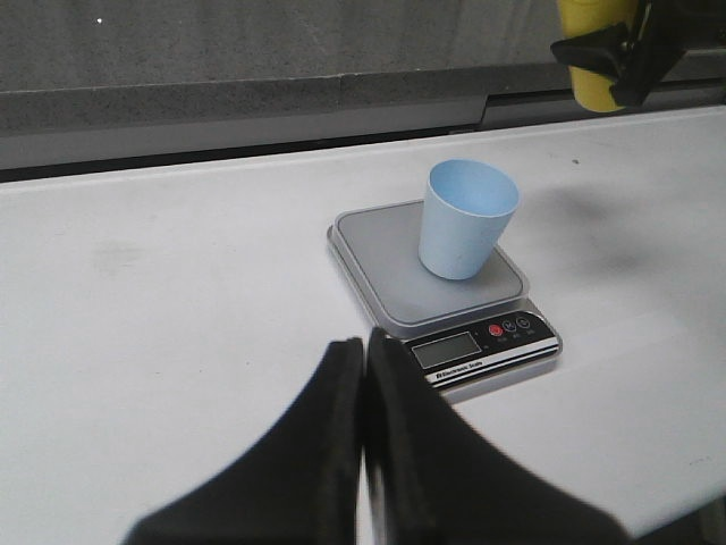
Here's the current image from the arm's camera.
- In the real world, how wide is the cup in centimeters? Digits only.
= 6.4
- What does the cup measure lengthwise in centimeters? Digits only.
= 10.0
